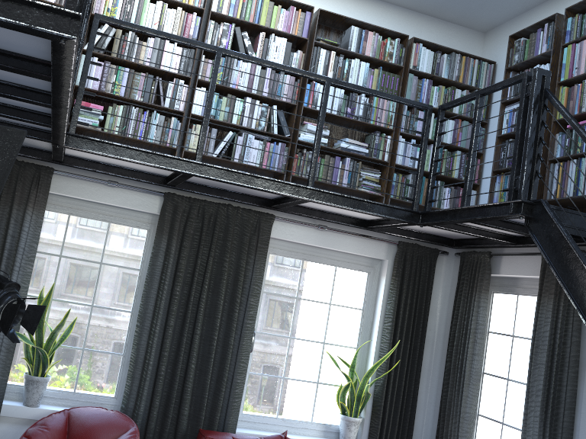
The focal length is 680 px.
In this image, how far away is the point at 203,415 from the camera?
208 inches

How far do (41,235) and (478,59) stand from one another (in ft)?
13.4

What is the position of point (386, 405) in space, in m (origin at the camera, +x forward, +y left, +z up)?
(5.83, -0.79, -1.57)

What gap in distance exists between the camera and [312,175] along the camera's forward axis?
484cm

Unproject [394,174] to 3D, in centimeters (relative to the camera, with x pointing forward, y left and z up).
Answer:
(581, -86, 39)

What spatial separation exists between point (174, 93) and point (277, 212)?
52.1 inches

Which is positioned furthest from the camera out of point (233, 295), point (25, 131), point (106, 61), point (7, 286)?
point (233, 295)

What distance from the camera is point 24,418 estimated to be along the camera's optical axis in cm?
497

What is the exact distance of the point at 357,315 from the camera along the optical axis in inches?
240

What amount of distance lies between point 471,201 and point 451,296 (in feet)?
2.87

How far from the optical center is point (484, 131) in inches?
242

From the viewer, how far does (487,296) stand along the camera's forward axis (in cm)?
564

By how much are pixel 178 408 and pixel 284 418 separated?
1.00 metres

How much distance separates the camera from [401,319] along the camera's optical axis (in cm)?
597

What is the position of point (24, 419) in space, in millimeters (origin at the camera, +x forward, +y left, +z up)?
(4968, 1992, -1488)

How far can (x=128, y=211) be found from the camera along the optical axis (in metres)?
5.43

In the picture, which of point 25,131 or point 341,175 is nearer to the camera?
point 25,131

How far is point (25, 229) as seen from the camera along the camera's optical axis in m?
4.97

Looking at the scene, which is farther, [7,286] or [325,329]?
[325,329]

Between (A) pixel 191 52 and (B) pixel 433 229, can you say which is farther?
(B) pixel 433 229

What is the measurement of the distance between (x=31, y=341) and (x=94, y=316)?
520 millimetres

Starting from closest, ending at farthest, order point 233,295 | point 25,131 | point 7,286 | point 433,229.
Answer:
point 25,131, point 7,286, point 233,295, point 433,229

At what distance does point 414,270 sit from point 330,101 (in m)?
1.67
